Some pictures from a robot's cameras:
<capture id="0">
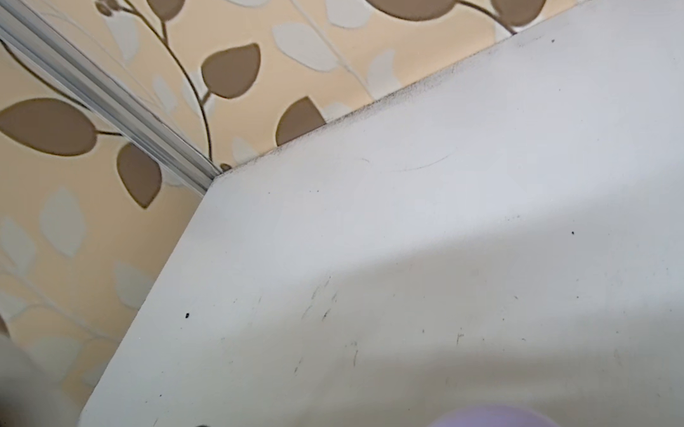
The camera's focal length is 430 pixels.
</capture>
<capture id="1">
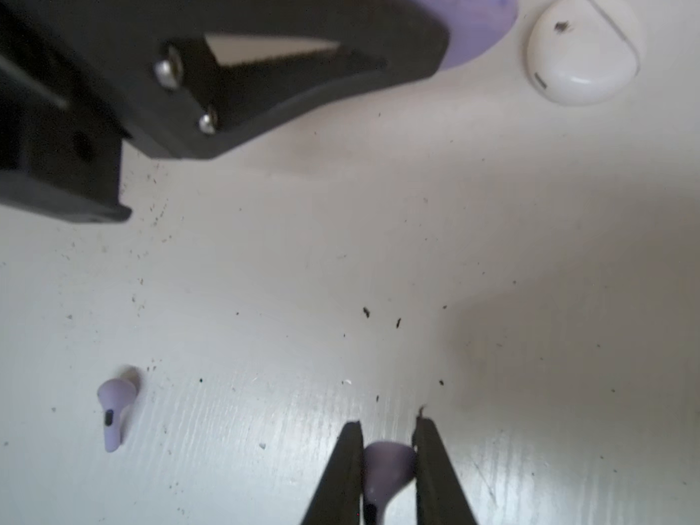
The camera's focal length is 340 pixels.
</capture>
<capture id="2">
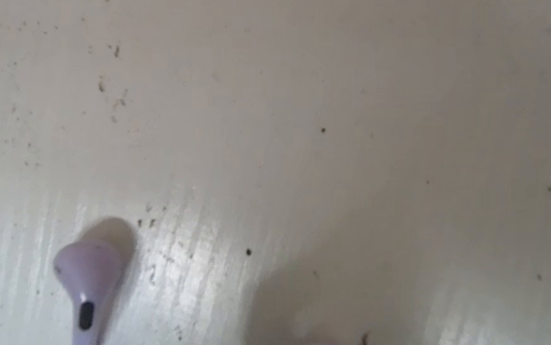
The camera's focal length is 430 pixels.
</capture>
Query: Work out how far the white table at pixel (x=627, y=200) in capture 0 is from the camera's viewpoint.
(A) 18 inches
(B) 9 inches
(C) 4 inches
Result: B
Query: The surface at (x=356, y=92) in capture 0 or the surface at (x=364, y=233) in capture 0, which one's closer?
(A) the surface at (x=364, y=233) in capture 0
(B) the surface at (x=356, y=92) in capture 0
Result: A
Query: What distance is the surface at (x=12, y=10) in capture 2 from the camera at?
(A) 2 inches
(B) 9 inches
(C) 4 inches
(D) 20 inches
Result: C
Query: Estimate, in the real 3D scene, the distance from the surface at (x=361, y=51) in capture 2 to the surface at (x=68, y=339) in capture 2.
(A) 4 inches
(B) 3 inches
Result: A
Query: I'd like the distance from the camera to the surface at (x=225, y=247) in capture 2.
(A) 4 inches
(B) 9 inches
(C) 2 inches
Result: A
